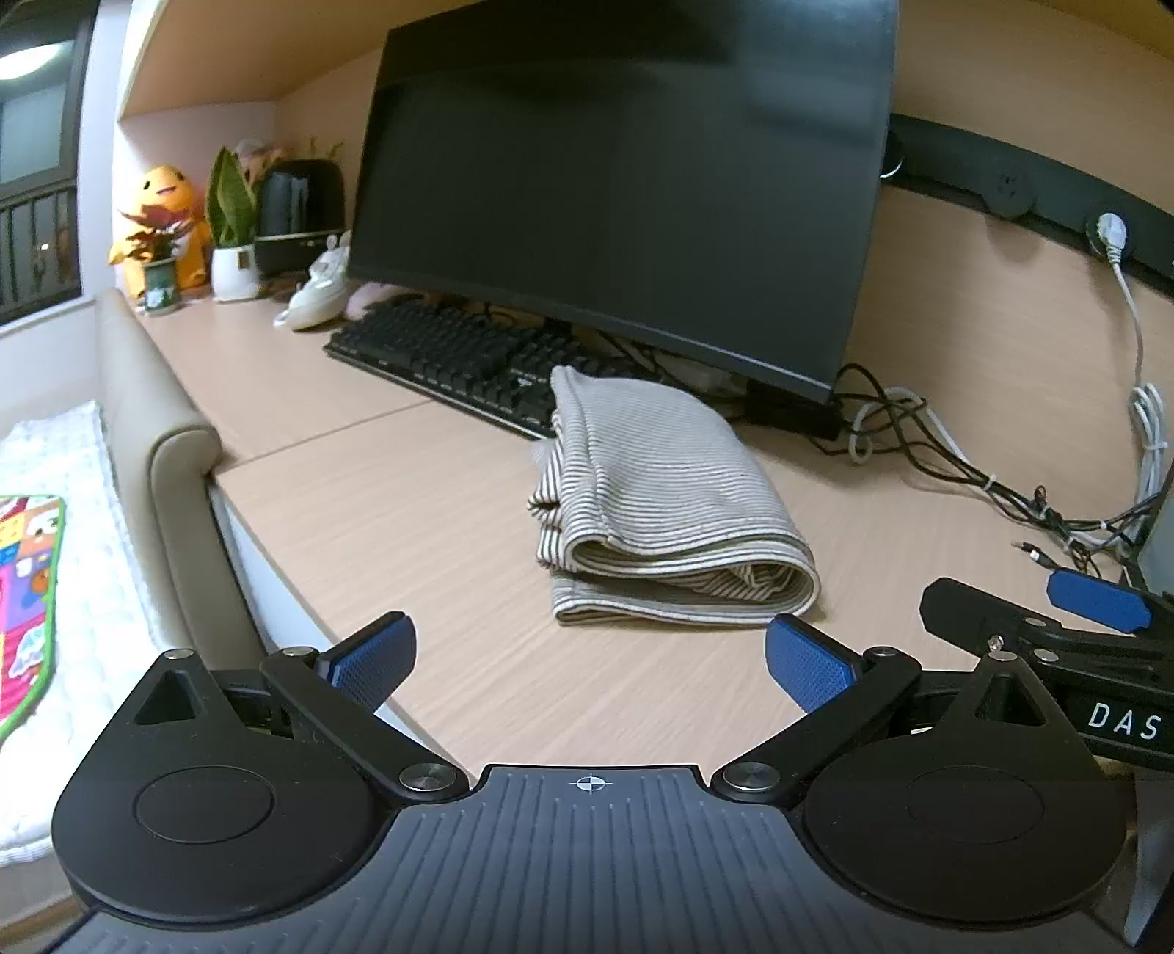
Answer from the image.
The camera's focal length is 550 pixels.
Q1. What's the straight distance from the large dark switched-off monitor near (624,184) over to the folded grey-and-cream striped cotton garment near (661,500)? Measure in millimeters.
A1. 326mm

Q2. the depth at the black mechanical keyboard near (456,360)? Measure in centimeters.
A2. 57.7cm

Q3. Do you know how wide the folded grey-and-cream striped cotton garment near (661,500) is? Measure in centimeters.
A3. 15.7cm

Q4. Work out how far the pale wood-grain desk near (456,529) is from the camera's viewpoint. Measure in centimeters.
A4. 37.8cm

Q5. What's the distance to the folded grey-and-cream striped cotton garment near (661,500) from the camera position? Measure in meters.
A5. 0.327m

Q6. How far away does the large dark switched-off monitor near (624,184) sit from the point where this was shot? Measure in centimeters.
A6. 46.7cm

